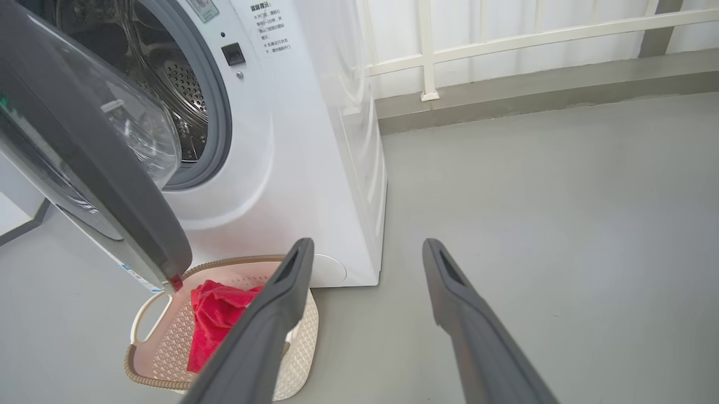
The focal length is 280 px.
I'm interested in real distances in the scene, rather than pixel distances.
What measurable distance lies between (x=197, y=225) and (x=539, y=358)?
60.5 cm

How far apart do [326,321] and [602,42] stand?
147.6cm

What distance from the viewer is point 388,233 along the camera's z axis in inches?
27.45

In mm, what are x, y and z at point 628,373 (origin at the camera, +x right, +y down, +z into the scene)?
(372, 237, 356)

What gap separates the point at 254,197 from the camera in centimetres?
44.9

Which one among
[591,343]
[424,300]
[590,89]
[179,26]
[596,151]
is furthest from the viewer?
[590,89]

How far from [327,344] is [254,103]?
1.386 ft

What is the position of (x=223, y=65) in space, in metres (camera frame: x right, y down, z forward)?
(-0.164, -0.166, 0.337)

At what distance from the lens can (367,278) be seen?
0.542 m

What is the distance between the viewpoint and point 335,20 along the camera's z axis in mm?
411

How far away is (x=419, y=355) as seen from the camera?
447 mm

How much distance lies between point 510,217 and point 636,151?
1.448 ft

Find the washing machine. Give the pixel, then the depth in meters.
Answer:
(315, 139), 0.365 meters

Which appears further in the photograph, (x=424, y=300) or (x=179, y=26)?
(x=424, y=300)

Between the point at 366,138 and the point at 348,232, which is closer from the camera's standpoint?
the point at 348,232

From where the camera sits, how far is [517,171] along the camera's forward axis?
0.782 metres

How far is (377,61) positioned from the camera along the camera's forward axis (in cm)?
112.0

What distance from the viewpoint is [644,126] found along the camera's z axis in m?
0.801

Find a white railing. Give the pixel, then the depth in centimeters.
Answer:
[506,43], 102.5 centimeters
